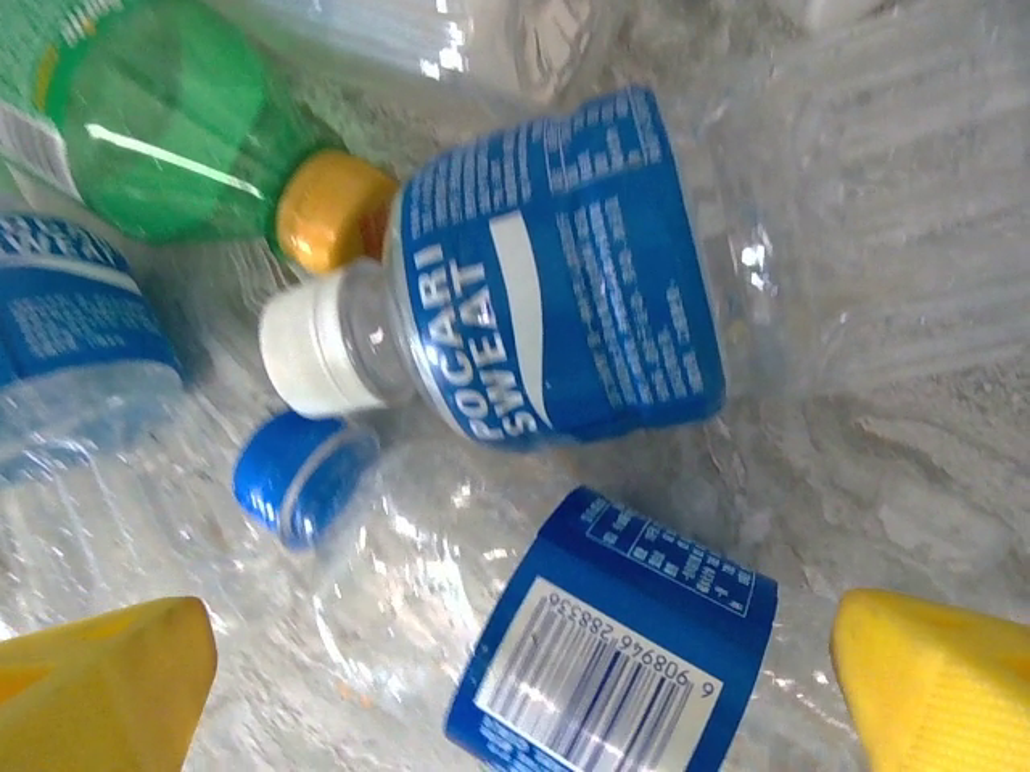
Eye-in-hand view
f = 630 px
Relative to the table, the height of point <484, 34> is 5.1 cm.
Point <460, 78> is 4.6 cm above the table.
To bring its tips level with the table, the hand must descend 6.4 cm.
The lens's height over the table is 15.5 cm.
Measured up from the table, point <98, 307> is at 3.7 cm.
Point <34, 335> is 5.1 cm above the table.
